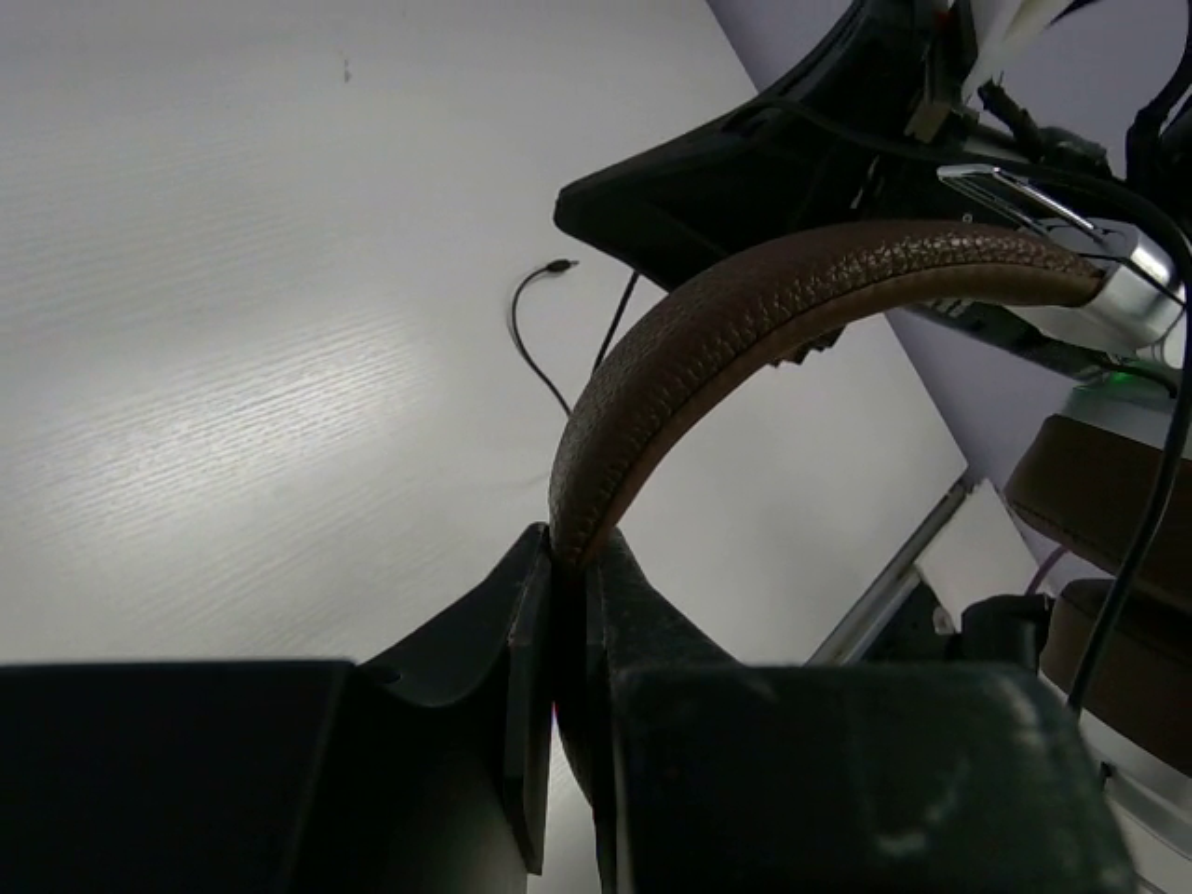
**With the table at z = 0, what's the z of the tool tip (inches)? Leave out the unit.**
9.9

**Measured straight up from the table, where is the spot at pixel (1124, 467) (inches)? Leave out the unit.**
12.6

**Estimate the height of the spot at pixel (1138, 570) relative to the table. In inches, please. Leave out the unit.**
12.4

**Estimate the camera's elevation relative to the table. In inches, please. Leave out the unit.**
14.7

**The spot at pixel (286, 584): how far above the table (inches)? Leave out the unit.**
0.0

